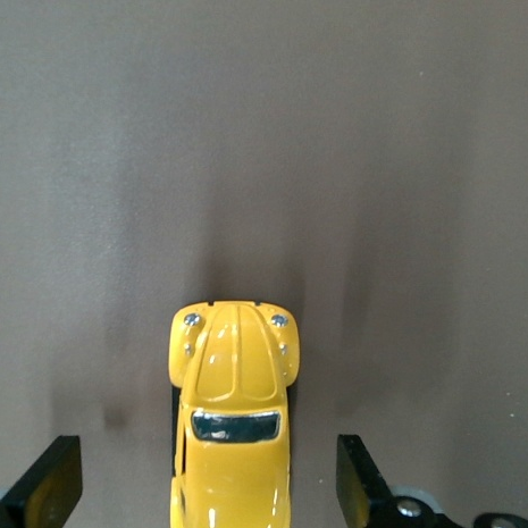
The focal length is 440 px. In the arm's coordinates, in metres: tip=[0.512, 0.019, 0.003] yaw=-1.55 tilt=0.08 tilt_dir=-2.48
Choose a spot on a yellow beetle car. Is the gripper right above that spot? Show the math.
Yellow beetle car: at (235, 349)
Going straight down, the gripper lands at: (209, 443)
Error right in the picture ≈ 0.011 m
Error up in the picture ≈ 0.040 m
Picture right, in the arm's axes = (cos(yaw), sin(yaw)) = (cos(-1.55), sin(-1.55)) = (0.021, -1.000)
Picture up, in the arm's axes = (-sin(yaw), cos(yaw)) = (1.000, 0.021)
Move = error right × picture right + error up × picture up = 0.011 × (0.021, -1.000) + 0.040 × (1.000, 0.021) = (0.040, -0.010) m
New position = tip + move = (0.512, 0.019) + (0.040, -0.010) = (0.552, 0.009) m
Length of the move = √(0.040² + (-0.010)²) = 0.041 m
Lined up (within 0.02 m)? 0.041 ≥ 0.02, so no
